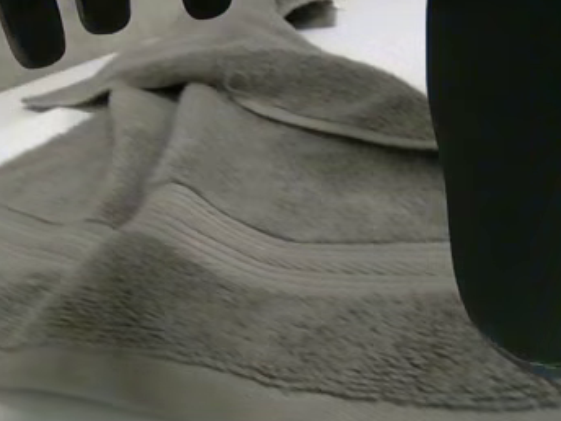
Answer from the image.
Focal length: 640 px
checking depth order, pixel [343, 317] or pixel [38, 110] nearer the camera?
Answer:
pixel [343, 317]
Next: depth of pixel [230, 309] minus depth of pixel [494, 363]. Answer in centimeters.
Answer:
3.6
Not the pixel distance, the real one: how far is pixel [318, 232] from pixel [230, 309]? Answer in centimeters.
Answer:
6.0
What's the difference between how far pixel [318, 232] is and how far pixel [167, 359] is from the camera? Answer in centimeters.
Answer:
6.1
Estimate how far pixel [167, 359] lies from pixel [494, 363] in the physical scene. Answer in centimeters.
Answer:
10.2
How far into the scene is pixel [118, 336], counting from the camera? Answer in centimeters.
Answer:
22.0
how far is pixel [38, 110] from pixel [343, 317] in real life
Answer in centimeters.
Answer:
45.1
